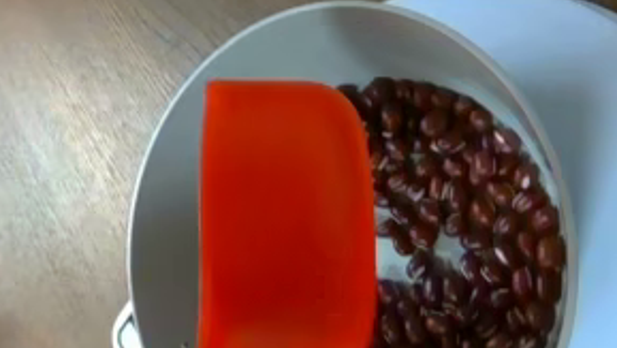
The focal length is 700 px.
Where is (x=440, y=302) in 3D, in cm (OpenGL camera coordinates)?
(3.4, -3.4, -19.1)

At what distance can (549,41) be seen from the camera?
0.614 feet

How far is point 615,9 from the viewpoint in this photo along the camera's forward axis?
219mm

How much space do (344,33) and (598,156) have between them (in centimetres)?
6.9

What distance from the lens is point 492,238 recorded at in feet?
0.611

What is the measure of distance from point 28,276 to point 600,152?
29.3 cm

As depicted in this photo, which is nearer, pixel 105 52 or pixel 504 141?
pixel 504 141

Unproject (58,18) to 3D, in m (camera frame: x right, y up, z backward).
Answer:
(-0.139, 0.087, -0.368)

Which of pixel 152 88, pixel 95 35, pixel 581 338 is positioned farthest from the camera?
pixel 95 35

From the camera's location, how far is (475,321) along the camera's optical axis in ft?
0.610

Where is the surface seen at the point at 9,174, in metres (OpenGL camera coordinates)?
(-0.172, 0.000, -0.380)

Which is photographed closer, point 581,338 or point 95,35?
point 581,338

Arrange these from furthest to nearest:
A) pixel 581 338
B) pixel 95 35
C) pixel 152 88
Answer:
pixel 95 35 → pixel 152 88 → pixel 581 338

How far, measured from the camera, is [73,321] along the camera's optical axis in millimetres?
337

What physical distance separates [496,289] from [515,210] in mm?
21

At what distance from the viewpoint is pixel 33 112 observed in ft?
1.221

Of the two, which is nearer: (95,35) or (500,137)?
(500,137)

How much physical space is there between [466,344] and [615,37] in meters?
0.085

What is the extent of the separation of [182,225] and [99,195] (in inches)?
6.00

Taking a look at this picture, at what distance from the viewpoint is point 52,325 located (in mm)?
346

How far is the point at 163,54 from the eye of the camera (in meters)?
0.321

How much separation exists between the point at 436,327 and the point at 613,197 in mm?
54

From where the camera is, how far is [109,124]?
1.103ft
